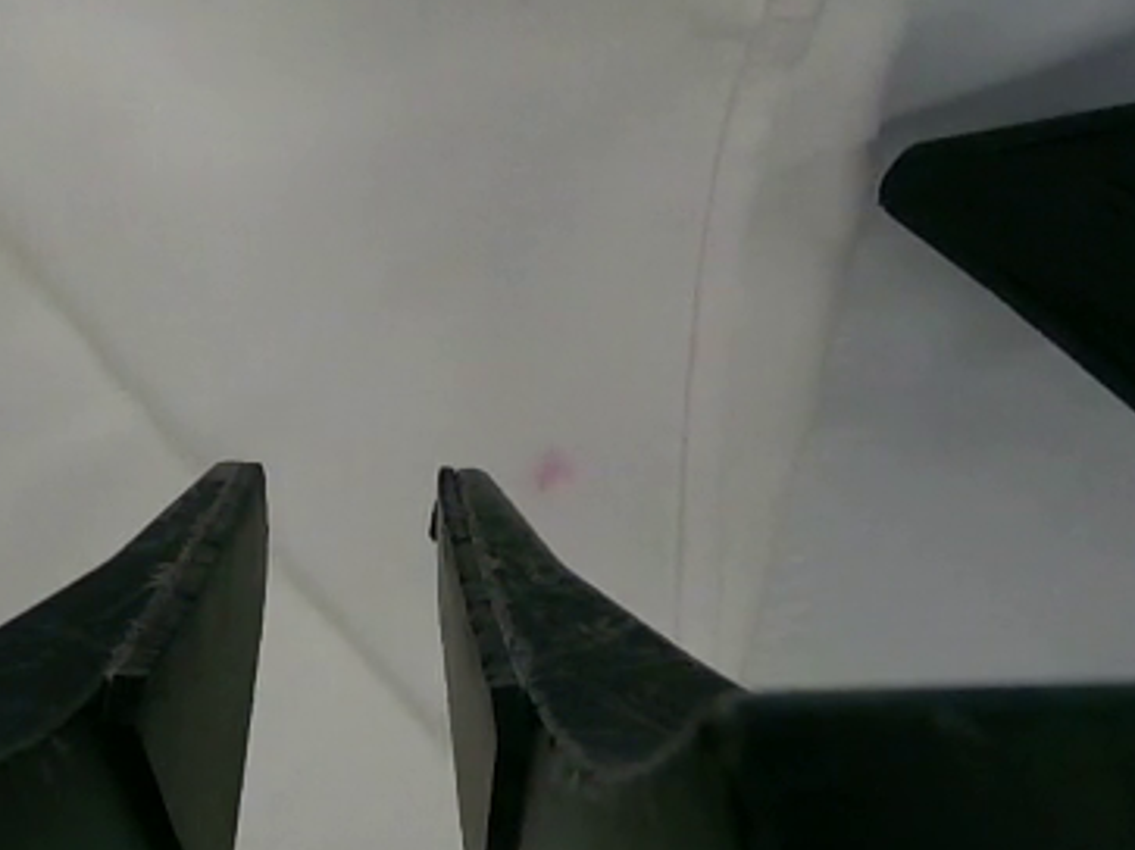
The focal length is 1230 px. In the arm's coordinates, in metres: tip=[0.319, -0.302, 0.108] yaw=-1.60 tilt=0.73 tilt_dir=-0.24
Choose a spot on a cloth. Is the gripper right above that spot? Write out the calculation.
Cloth: pixel (45, 110)
Spot straight below the gripper: (281, 353)
Offset right in the image ≈ -0.041 m
Offset up in the image ≈ 0.047 m
Image right, in the arm's axes = (cos(yaw), sin(yaw)) = (cos(-1.60), sin(-1.60)) = (-0.029, -1.000)
Image up, in the arm's axes = (-sin(yaw), cos(yaw)) = (1.000, -0.029)
Move = offset right × image right + offset up × image up = -0.041 × (-0.029, -1.000) + 0.047 × (1.000, -0.029) = (0.048, 0.040) m
Goal = tip + move = (0.319, -0.302) + (0.048, 0.040) = (0.367, -0.262) m
Length of the move = √(0.048² + 0.040²) = 0.062 m
Lined up (within 0.02 m)? 0.062 ≥ 0.02, so no
